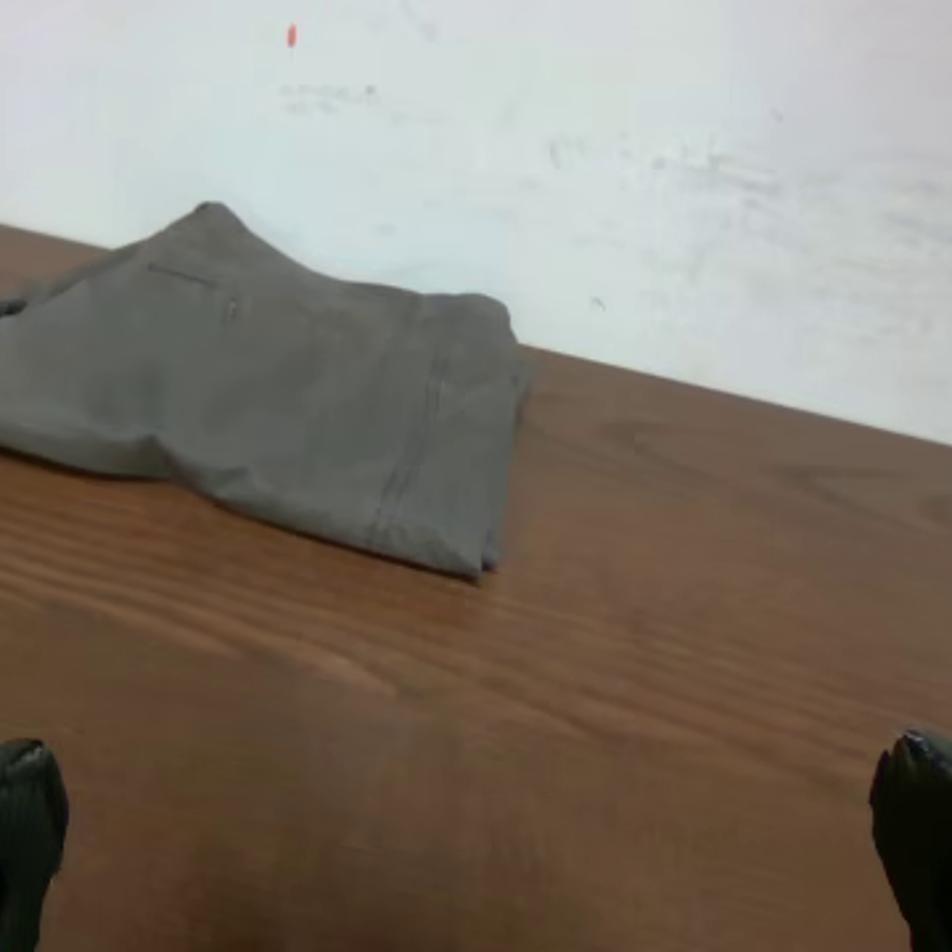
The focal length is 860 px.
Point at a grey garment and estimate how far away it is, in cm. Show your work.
Location: (263, 382)
Edge pixels: (12, 298), (511, 439)
Span in the image = √((511 − 12)² + (439 − 298)²) = 519 px
Actual span ≈ 27.3 cm
Depth = focal length × actual span ÷ span in the image = 860 × 27.3 ÷ 519 = 45.2 cm
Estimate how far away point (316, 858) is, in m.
0.259
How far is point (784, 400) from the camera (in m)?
0.599
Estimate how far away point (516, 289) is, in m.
0.578
